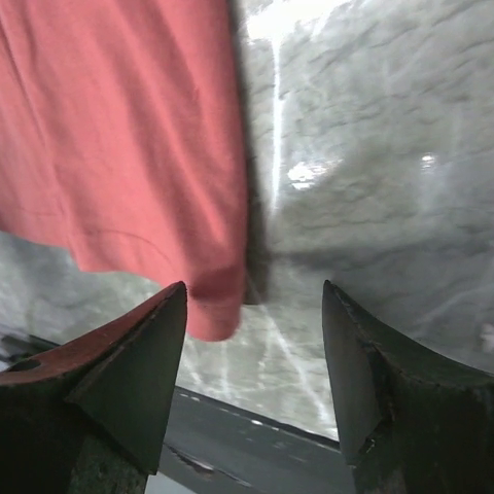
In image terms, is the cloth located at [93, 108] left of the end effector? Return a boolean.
True
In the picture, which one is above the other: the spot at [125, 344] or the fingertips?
The fingertips
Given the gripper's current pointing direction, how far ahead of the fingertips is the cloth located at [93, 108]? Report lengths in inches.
3.0 in
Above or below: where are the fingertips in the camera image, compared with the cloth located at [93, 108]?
Below
